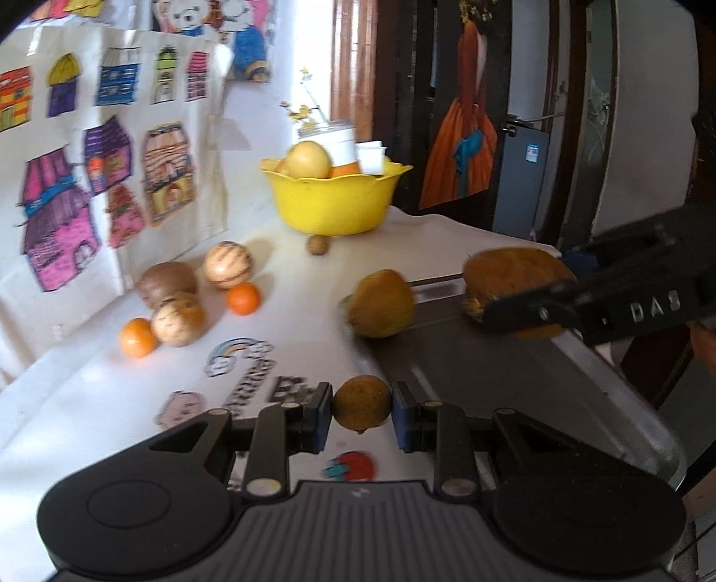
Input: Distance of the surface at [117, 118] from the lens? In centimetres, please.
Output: 19.9 centimetres, roughly.
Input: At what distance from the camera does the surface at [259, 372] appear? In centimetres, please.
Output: The depth is 24.3 centimetres.
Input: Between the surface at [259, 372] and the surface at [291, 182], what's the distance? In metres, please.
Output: Roughly 0.253 metres.
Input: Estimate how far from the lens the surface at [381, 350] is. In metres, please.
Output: 0.268 metres, roughly.
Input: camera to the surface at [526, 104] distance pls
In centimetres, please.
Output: 175.4 centimetres from the camera.
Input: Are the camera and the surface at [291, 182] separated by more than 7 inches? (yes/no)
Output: yes
